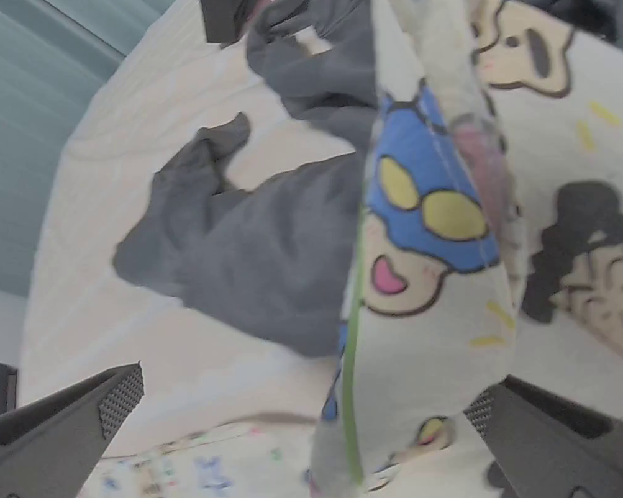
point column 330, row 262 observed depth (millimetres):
115
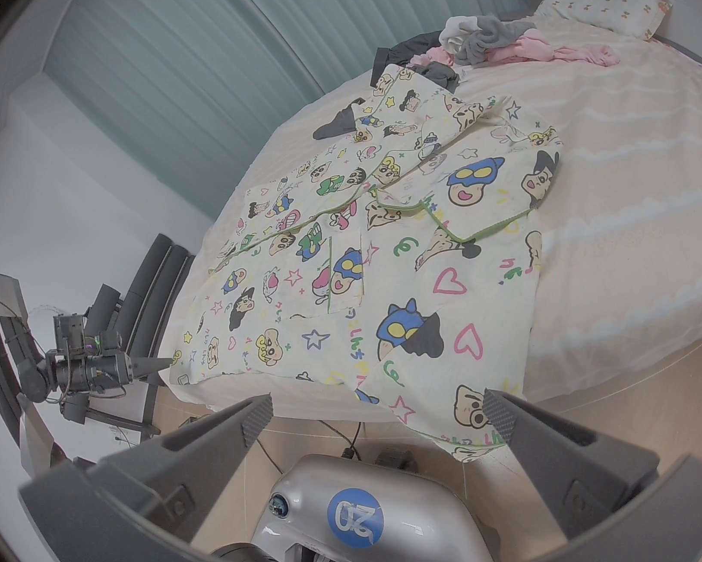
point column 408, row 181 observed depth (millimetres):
247
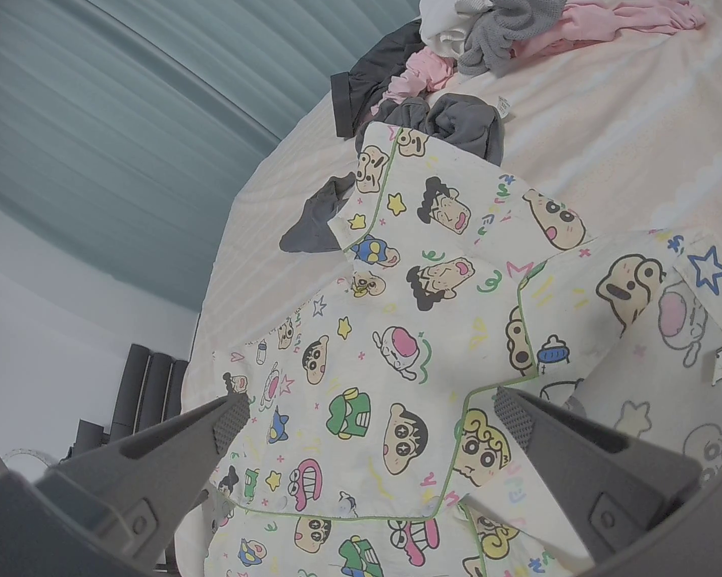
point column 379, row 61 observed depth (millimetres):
396
